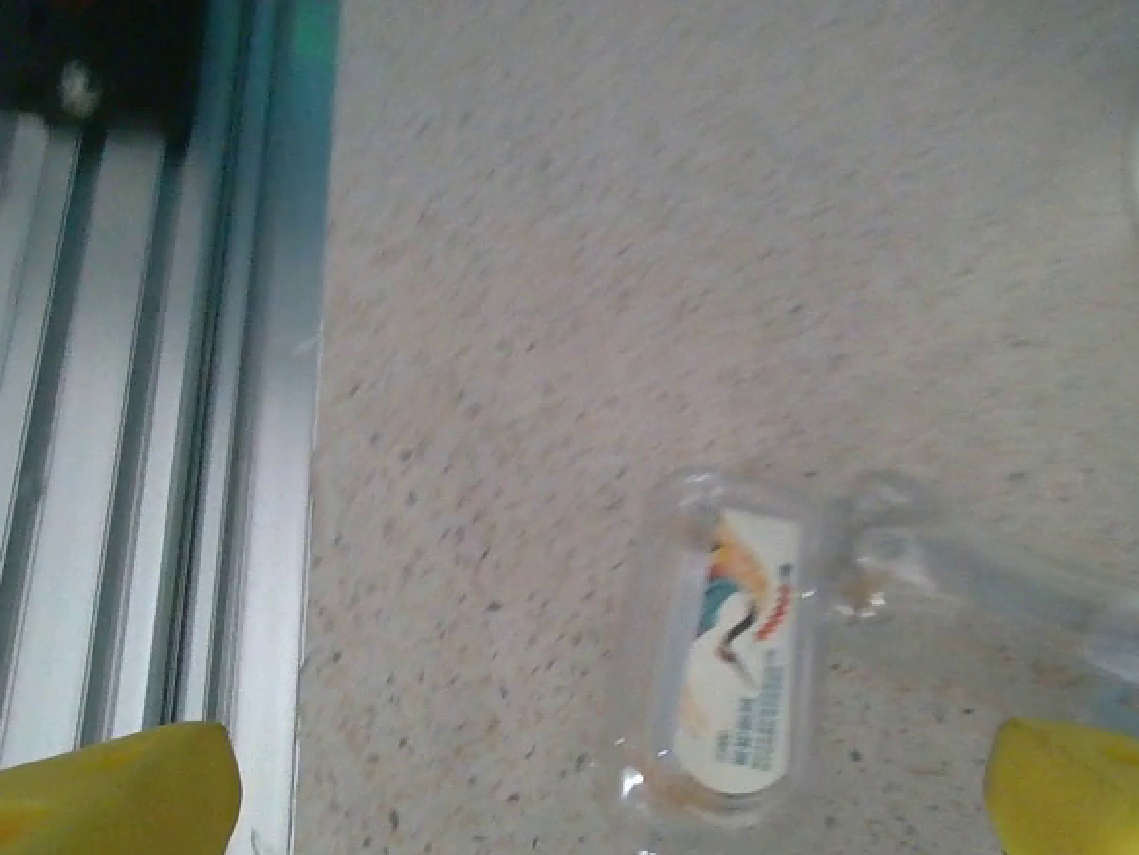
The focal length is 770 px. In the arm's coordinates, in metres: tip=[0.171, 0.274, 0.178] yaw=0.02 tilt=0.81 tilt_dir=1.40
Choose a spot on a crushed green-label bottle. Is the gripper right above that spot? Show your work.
Crushed green-label bottle: pixel (731, 682)
Where the gripper would land: (510, 747)
Offset right in the image ≈ 0.056 m
Offset up in the image ≈ 0.017 m
Image right, in the arm's axes = (cos(yaw), sin(yaw)) = (cos(0.02), sin(0.02)) = (1.000, 0.020)
Image up, in the arm's axes = (-sin(yaw), cos(yaw)) = (-0.020, 1.000)
Move = offset right × image right + offset up × image up = 0.056 × (1.000, 0.020) + 0.017 × (-0.020, 1.000) = (0.056, 0.018) m
New position = tip + move = (0.171, 0.274) + (0.056, 0.018) = (0.227, 0.292) m
Length of the move = √(0.056² + 0.018²) = 0.059 m
Lined up (within 0.02 m)? 0.059 ≥ 0.02, so no
